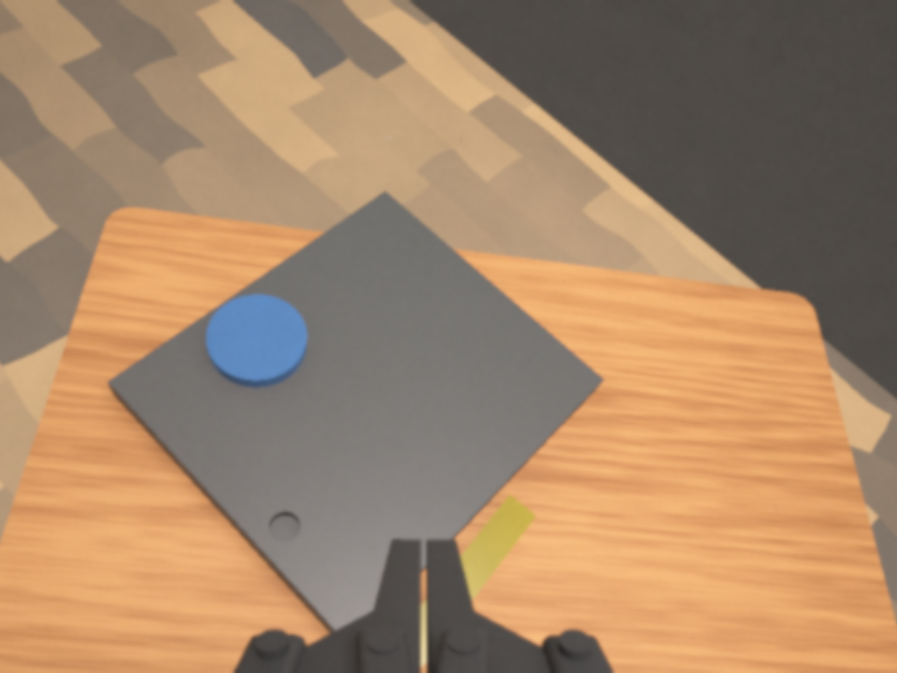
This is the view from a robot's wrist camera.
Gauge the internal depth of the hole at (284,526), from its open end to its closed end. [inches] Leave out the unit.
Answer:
0.2
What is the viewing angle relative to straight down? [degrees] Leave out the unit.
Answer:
32
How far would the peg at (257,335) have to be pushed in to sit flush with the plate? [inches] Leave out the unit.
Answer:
0.3
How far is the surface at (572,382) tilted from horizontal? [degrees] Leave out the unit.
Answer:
0
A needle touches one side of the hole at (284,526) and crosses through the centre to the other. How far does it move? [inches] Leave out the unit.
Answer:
0.5
